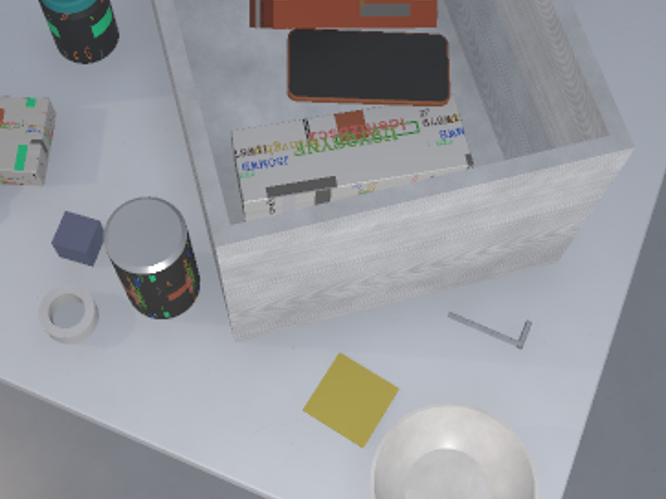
Which one is closer to the lens, the spot at (x=279, y=283) or the spot at (x=83, y=19), in this image? Tell me briefly.
Should be the spot at (x=279, y=283).
Depth estimate for the bowl at (x=454, y=488), please. In inches, please. Tell me briefly.
32.0 inches from the camera.
What is the true 3D distance from the tile at (x=351, y=400) to the bowl at (x=454, y=488), in inches? Tell me briefly.
approx 4.4 inches
